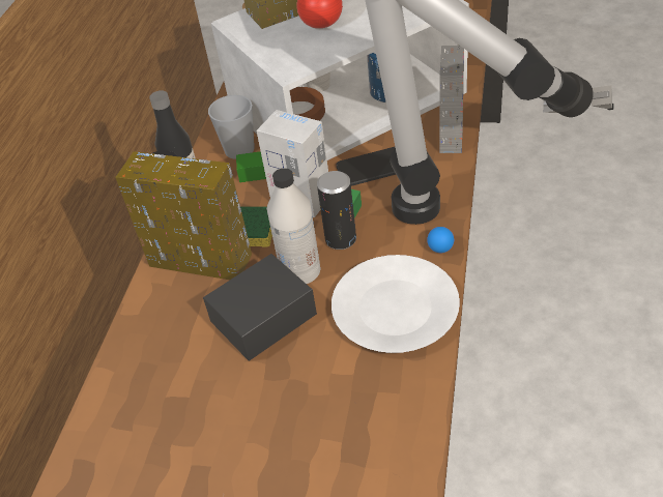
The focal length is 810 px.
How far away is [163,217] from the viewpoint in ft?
4.143

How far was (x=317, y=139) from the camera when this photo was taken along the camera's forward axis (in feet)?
4.381

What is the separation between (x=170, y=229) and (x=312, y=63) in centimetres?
38.4

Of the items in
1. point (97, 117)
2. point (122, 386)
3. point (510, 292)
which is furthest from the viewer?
point (510, 292)

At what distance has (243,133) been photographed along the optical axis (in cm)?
150.3

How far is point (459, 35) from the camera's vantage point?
3.671ft

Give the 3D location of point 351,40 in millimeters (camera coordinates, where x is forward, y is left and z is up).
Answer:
(1436, -36, 367)

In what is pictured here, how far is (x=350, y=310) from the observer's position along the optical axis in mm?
1249

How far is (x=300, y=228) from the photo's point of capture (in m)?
1.221

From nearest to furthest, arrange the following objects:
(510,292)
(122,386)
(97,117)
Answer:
(122,386) < (97,117) < (510,292)

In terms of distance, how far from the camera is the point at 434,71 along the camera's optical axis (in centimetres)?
166.2

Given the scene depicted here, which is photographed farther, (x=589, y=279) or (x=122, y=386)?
(x=589, y=279)

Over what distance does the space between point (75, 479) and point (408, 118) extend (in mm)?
707

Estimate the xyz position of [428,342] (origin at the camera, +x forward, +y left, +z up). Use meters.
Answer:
(1.183, -0.140, -0.136)

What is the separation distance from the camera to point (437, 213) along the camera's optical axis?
1.382 metres

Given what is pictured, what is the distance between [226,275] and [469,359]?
1103mm

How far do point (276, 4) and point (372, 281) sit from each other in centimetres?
55.7

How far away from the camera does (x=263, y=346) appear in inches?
47.81

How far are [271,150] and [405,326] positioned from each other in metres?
0.372

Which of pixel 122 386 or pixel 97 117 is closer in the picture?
pixel 122 386

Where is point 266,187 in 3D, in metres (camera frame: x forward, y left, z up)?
(1.482, 0.119, 0.111)

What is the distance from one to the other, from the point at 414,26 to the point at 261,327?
2.054ft
